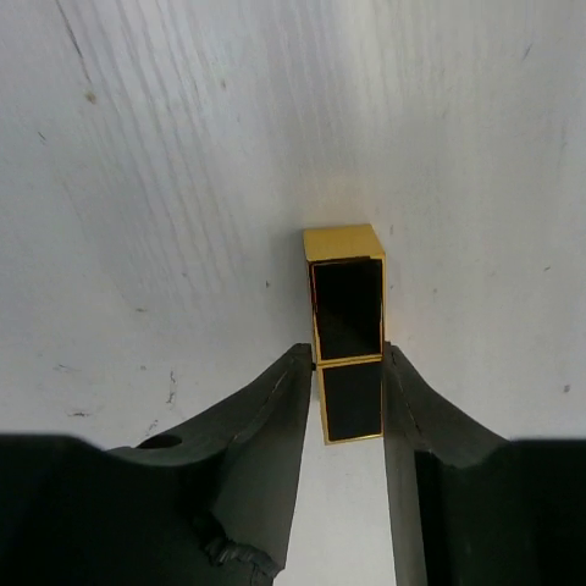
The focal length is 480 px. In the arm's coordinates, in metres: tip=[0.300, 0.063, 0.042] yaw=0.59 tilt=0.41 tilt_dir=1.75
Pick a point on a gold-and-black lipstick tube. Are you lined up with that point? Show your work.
Gold-and-black lipstick tube: at (346, 302)
Spot straight below the gripper: (343, 346)
Gap right in the picture ≈ 0.001 m
Gap up in the picture ≈ 0.016 m
Picture right, in the arm's axes = (cos(yaw), sin(yaw)) = (cos(0.59), sin(0.59)) = (0.831, 0.556)
Picture up, in the arm's axes = (-sin(yaw), cos(yaw)) = (-0.556, 0.831)
Move = gap right × picture right + gap up × picture up = 0.001 × (0.831, 0.556) + 0.016 × (-0.556, 0.831) = (-0.008, 0.014) m
New position = tip + move = (0.300, 0.063) + (-0.008, 0.014) = (0.292, 0.077) m
Distance to move = √((-0.008)² + 0.014²) = 0.016 m
Lined up (within 0.02 m)? 0.016 < 0.02, so yes
